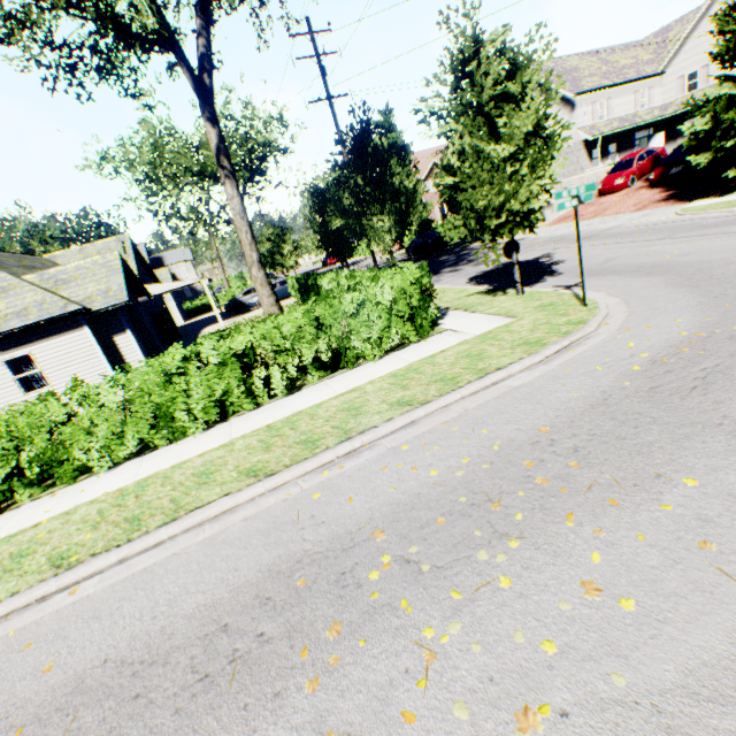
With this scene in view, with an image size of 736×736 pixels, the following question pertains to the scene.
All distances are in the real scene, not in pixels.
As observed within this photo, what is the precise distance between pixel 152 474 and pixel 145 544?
207cm

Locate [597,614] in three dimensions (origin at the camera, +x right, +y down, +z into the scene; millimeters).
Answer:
(1627, 1749, 2609)

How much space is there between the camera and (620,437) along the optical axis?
4.19 m

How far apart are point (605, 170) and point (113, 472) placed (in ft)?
116

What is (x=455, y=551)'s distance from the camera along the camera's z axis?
3428 mm

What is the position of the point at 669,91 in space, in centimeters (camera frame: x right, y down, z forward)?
(2674, -2450, 3259)

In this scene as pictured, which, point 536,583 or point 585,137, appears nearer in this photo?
point 536,583

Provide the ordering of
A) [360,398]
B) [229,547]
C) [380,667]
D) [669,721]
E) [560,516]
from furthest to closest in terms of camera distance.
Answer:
[360,398] > [229,547] > [560,516] > [380,667] > [669,721]

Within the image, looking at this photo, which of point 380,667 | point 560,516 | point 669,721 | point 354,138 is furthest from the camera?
point 354,138

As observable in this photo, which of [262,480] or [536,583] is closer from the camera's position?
[536,583]

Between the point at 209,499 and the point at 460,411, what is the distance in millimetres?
3948

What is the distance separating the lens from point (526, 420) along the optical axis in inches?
198

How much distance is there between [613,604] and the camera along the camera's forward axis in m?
2.64

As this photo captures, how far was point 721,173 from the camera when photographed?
53.9ft

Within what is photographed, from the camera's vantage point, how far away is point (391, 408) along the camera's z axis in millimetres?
6273

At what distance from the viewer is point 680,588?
103 inches

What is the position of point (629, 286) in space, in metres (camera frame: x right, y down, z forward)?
(6.20, -1.92, 8.73)

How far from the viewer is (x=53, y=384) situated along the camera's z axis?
14531 millimetres

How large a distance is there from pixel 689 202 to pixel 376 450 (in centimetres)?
2078

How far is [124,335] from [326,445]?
13.9 metres

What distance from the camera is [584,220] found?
22.0m

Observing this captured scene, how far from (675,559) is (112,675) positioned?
4.82m
